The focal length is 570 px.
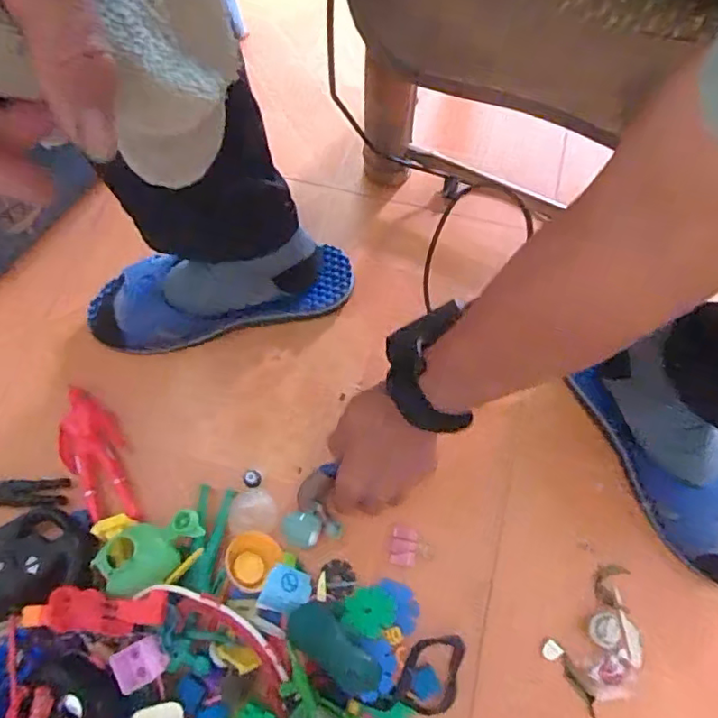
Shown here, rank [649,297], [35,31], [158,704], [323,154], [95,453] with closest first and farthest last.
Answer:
1. [35,31]
2. [649,297]
3. [158,704]
4. [95,453]
5. [323,154]

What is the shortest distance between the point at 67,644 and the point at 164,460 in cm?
16.6

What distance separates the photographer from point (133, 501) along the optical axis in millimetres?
525

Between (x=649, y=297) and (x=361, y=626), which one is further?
(x=361, y=626)

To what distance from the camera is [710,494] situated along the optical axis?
49.1cm

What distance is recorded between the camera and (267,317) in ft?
1.966

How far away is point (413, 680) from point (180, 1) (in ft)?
1.575

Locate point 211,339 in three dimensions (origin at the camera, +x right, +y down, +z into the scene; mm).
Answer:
(-154, -20, 602)

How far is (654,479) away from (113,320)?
526 mm

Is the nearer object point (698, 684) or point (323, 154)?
point (698, 684)

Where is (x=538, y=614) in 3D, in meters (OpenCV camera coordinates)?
(0.155, 0.222, 0.498)

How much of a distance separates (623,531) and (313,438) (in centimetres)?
29.9

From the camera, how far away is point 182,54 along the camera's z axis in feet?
0.778

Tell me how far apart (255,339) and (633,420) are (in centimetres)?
37.5

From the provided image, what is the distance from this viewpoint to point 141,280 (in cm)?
58.0

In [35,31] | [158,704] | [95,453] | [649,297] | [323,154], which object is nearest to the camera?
[35,31]

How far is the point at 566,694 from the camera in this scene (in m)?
0.473

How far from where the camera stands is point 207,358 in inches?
23.62

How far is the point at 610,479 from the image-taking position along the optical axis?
0.542 meters

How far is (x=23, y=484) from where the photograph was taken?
52.4 centimetres

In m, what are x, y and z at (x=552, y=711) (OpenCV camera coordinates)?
(0.159, 0.289, 0.472)

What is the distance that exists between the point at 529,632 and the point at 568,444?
173mm

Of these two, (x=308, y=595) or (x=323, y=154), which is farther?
(x=323, y=154)
